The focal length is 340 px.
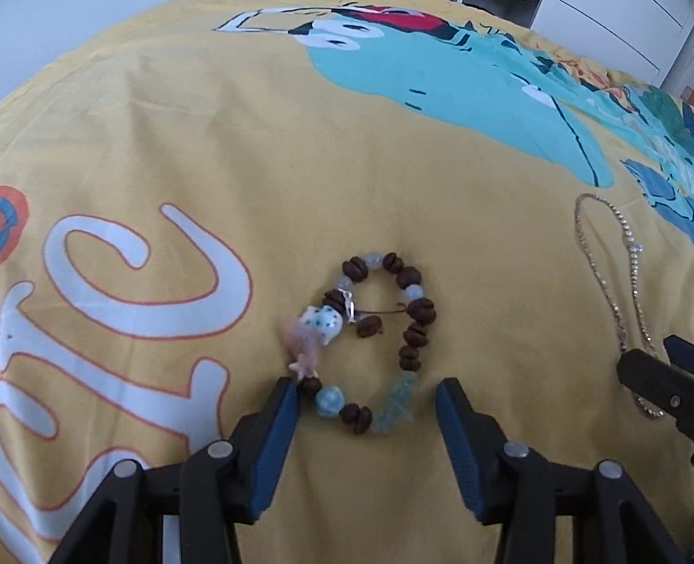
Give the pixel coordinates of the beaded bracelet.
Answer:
(373,333)

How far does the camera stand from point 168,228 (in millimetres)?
129

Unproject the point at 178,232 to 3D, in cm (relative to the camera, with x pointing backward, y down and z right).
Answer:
(-12.9, -2.1, -7.1)

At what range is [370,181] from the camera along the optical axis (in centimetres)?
16.7

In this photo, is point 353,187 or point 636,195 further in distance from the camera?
point 636,195

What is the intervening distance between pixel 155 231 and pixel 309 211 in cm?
7.0

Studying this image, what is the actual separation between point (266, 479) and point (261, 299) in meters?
0.067

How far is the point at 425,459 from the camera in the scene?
0.336 ft

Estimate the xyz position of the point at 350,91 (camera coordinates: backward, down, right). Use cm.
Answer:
(-21.9, -14.1, 0.0)

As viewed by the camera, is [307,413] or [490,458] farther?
[307,413]

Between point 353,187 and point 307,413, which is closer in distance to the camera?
point 307,413

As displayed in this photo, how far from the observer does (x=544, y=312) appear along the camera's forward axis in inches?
5.47

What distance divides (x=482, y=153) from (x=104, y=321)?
226mm

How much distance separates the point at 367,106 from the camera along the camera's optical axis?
20.8 centimetres

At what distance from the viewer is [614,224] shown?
7.50 inches

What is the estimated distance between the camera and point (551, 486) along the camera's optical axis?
55 mm

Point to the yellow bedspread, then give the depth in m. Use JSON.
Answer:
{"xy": [209, 146], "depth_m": 0.161}

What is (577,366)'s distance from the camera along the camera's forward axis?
126 mm

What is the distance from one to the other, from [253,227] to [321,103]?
118 millimetres
